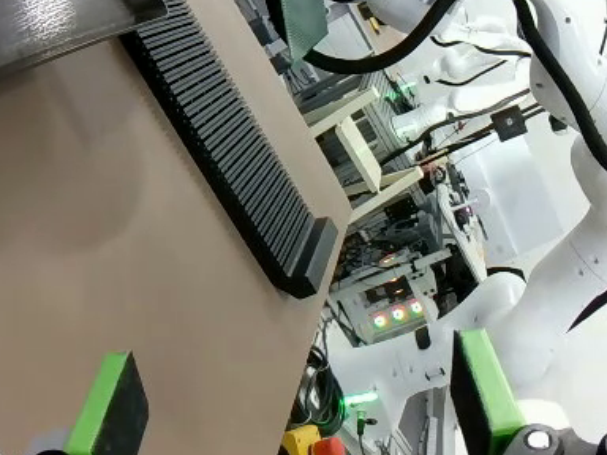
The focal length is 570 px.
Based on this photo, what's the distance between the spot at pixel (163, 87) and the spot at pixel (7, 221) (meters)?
~0.305 meters

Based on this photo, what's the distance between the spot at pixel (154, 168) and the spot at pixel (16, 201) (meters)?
~0.201 meters

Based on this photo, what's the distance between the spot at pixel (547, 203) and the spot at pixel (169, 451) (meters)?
~2.401 meters

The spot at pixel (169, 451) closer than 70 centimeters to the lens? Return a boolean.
true

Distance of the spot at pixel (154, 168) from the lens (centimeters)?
Around 59.8 centimeters.

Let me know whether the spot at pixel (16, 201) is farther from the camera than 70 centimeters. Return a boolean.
false

